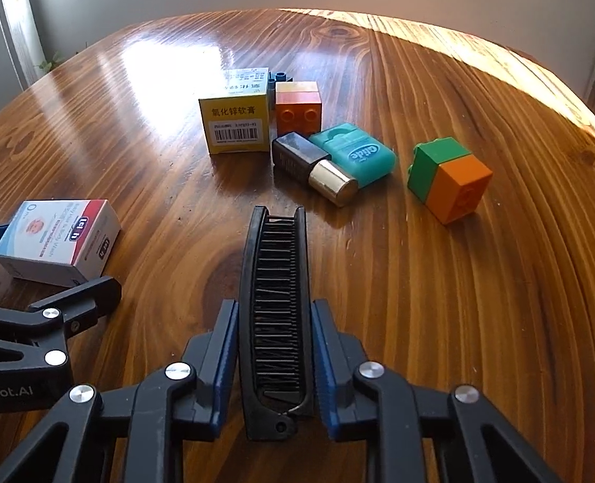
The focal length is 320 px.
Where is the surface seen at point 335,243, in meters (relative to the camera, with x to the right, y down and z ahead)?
(0.020, 0.001, 0.167)

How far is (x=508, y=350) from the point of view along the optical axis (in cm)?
12.6

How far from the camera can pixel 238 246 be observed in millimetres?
166

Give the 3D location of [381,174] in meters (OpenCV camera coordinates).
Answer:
(0.051, -0.040, 0.190)

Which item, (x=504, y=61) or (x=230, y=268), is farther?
(x=504, y=61)

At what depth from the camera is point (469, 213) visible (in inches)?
7.10

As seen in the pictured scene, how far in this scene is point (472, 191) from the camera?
0.160 meters

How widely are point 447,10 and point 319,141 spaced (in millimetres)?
1111

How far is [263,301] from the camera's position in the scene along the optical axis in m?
0.119

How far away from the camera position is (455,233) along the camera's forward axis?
0.562 ft

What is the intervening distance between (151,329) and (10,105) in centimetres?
54.0

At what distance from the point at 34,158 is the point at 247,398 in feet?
0.997

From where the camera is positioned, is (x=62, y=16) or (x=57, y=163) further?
(x=62, y=16)

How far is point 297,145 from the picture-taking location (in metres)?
0.188

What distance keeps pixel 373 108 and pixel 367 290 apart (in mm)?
178

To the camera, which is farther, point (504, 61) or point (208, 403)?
point (504, 61)

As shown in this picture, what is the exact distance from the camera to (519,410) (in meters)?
0.107
